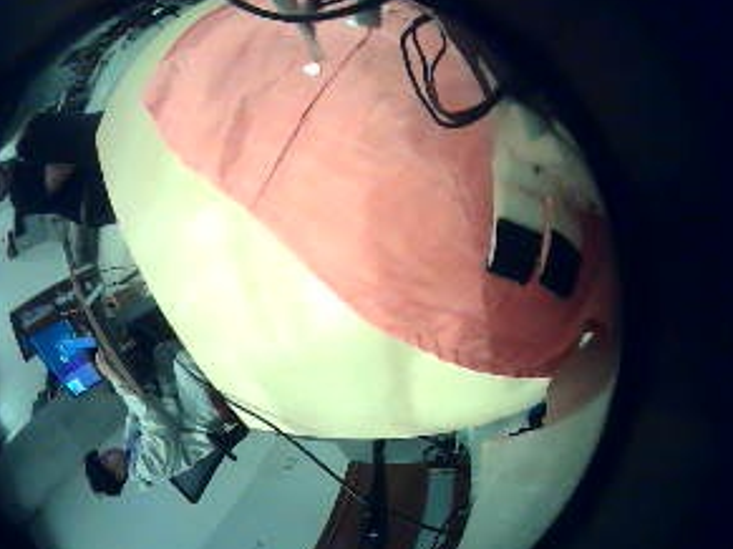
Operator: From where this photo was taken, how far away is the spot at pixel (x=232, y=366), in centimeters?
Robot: 18.5 centimeters
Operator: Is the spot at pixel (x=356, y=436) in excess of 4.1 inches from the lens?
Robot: yep
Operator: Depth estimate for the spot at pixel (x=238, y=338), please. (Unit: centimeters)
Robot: 16.9 centimeters
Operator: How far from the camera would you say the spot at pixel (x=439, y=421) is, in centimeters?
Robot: 17.7 centimeters
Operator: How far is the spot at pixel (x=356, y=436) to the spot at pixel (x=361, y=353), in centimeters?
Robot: 14.6 centimeters
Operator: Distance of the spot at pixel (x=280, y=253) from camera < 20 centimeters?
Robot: yep
